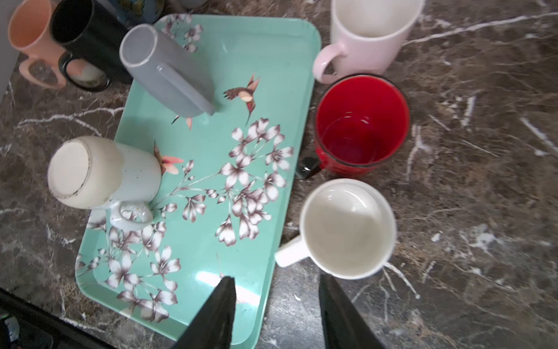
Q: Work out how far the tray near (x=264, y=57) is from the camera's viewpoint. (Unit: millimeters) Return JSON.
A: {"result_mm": 313}
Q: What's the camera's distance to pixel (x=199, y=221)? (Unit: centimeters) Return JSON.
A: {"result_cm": 29.3}
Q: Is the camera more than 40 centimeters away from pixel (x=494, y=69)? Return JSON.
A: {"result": false}
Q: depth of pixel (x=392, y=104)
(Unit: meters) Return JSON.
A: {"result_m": 0.199}
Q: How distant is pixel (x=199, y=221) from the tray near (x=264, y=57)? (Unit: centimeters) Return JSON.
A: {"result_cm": 25.7}
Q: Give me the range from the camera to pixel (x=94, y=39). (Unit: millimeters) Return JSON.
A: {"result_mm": 280}
